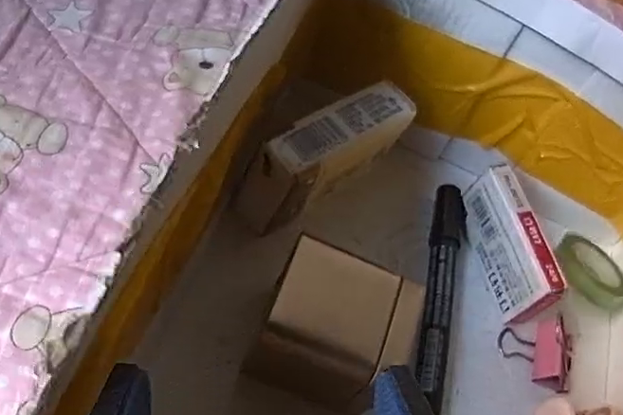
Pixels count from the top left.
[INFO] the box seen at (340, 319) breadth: 5 centimetres.
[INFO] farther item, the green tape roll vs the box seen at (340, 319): The green tape roll.
